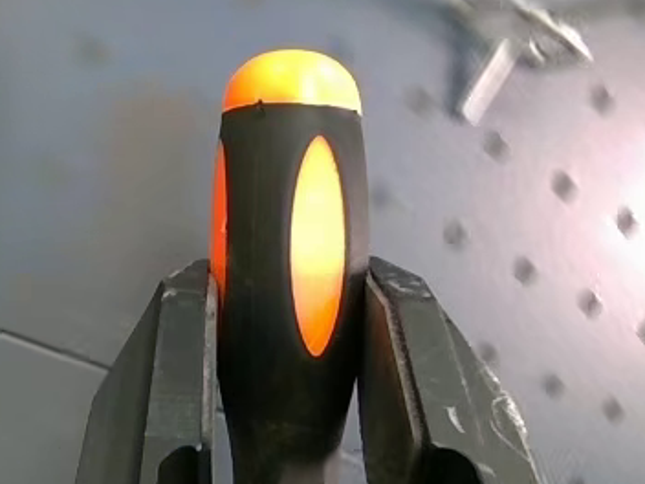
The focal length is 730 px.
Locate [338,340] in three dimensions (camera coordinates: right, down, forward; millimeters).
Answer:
(2, 15, 114)

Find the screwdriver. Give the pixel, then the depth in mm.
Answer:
(286, 246), 111 mm

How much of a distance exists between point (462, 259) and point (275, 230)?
9.5 centimetres

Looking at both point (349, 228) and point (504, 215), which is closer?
point (349, 228)

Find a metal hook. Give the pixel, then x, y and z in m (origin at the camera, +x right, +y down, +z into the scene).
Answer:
[497, 41], at (0.044, -0.051, 0.191)

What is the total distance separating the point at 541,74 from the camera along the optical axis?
199mm

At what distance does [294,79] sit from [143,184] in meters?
0.06

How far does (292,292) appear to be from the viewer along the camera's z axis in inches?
4.37

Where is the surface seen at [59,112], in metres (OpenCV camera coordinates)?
(-0.055, -0.027, 0.147)

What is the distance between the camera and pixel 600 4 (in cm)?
20.4

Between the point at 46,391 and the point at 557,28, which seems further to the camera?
the point at 557,28

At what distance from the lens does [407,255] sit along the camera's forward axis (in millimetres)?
188

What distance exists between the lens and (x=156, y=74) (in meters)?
0.15

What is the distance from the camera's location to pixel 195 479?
0.261 feet

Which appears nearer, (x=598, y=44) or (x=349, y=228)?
(x=349, y=228)

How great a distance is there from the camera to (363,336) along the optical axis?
116 millimetres

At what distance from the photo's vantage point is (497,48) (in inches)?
7.51

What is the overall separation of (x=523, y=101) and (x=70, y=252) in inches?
4.80

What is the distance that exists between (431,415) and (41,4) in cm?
11.3
